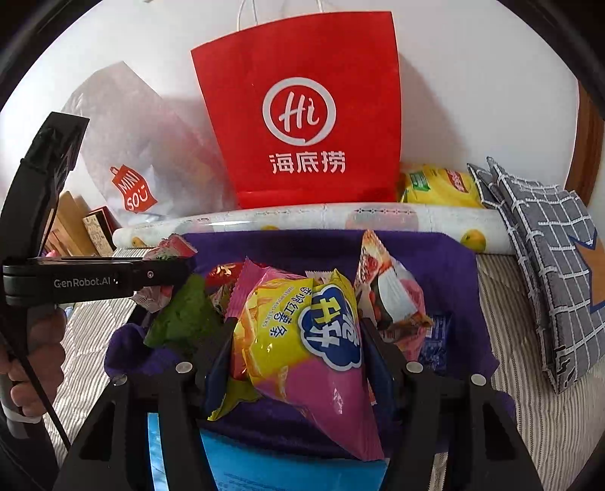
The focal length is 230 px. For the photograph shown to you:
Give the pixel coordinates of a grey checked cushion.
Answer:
(548, 241)

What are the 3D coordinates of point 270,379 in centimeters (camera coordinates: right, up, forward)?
(-1.0, -4.3, 7.7)

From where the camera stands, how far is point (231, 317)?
107 millimetres

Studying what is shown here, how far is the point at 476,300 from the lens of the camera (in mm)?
160

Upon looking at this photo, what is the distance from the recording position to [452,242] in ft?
0.687

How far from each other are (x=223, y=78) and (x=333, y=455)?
353 mm

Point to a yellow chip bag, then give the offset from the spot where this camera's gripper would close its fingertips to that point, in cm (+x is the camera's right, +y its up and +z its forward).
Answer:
(438, 185), offset (19.6, 14.4, 14.3)

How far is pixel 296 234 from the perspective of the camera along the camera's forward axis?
0.258m

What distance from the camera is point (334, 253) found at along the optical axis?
0.254 meters

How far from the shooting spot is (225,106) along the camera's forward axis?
22.5 cm

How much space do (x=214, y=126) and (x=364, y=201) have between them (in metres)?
0.216

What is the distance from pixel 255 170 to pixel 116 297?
244mm

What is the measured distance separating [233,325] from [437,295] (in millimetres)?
187

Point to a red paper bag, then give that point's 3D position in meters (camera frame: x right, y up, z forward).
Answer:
[302,125], at (0.005, 0.155, 0.231)

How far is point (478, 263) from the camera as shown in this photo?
0.226 m

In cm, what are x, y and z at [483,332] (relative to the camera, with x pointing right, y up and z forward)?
(14.3, -5.4, 13.2)

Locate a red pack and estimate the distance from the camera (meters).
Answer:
(223,272), 0.207 meters

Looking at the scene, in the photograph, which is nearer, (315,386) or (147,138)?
(315,386)

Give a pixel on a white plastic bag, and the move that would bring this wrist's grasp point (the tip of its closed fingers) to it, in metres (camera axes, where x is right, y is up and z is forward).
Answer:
[143, 150], offset (-0.213, 0.189, 0.111)

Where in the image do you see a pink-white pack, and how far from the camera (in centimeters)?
[393,295], 11.6 centimeters

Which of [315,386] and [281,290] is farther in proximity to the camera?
[281,290]

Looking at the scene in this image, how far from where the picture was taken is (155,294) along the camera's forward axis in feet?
0.482
